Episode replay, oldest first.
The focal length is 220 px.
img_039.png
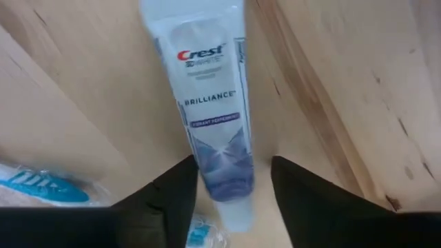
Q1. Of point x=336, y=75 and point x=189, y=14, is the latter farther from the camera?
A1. nope

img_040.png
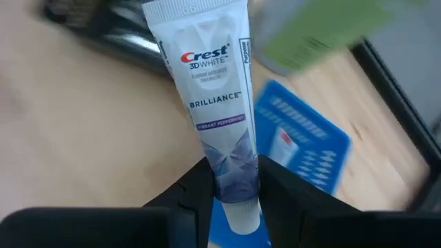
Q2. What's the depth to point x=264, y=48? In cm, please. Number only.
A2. 26.1

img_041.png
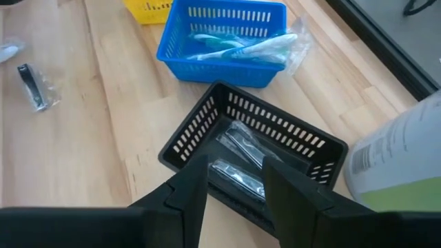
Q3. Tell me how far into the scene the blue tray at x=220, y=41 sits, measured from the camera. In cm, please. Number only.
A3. 30.7

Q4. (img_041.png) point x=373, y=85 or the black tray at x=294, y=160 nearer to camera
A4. black tray at x=294, y=160

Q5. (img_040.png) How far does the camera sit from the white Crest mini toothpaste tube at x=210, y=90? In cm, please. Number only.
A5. 6.9

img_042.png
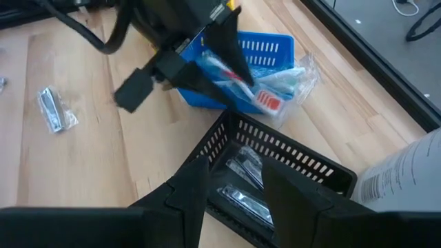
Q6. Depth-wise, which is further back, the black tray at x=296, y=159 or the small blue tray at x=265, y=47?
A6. small blue tray

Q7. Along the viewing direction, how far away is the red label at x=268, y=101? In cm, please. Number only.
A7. 27.4

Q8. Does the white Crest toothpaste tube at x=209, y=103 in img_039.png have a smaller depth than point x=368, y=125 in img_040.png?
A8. yep

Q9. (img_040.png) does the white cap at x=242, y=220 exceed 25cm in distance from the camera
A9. nope

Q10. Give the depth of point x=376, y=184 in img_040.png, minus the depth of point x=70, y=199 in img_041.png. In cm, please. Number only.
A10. 5.8

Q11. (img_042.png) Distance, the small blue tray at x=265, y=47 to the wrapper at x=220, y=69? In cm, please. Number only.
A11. 11.0

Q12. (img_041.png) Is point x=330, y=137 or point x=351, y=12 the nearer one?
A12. point x=330, y=137

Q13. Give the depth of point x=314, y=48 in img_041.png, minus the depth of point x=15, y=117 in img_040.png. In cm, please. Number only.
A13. 14.4

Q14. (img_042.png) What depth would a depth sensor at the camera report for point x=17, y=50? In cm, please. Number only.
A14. 40.3

